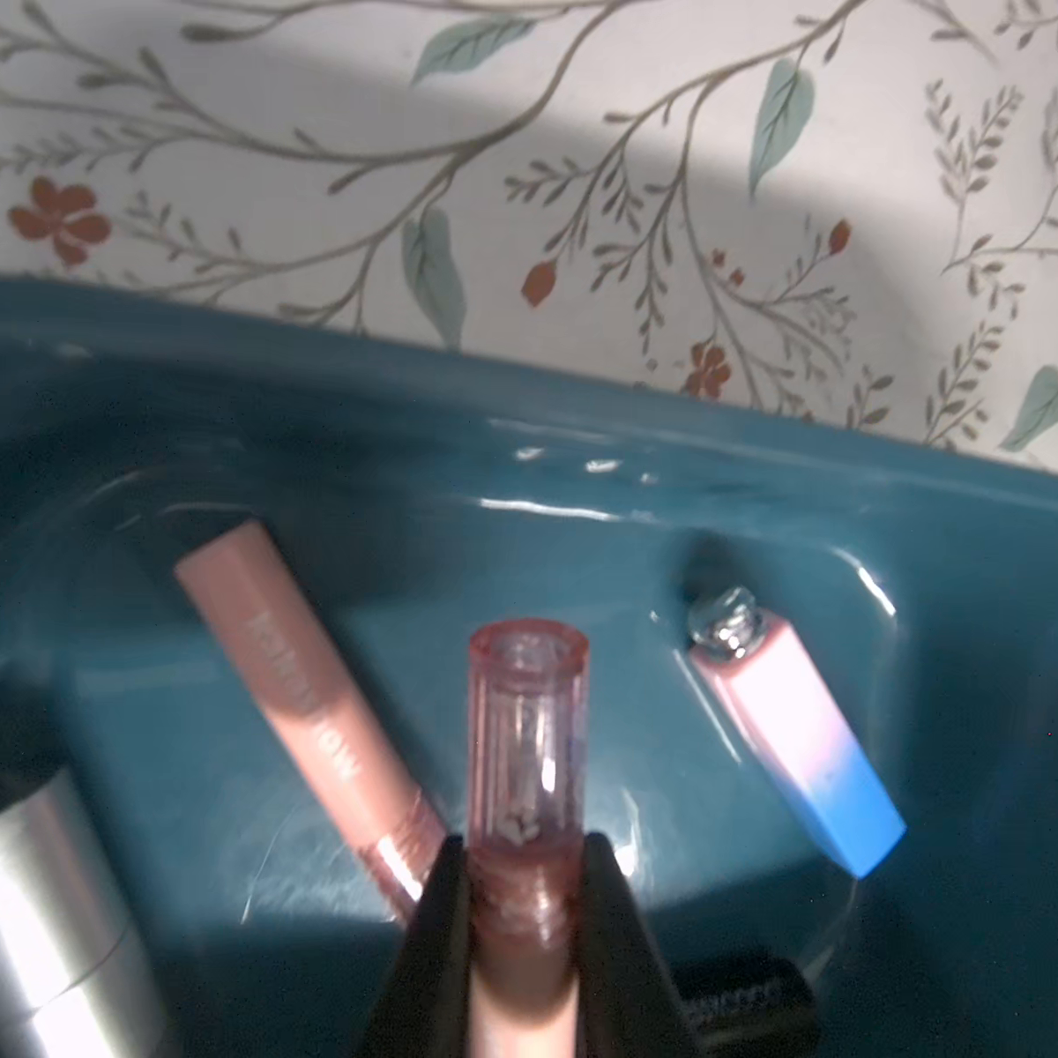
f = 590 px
the pink-and-blue stick grip opening - 2.1 centimetres.
straight-line distance the pink-and-blue stick at (795,741) to the box at (1046,659) - 5.4 centimetres.
the pink-and-blue stick length estimate - 7.7 centimetres.
which nearer the pink-and-blue stick or the pale pink tube - The pale pink tube.
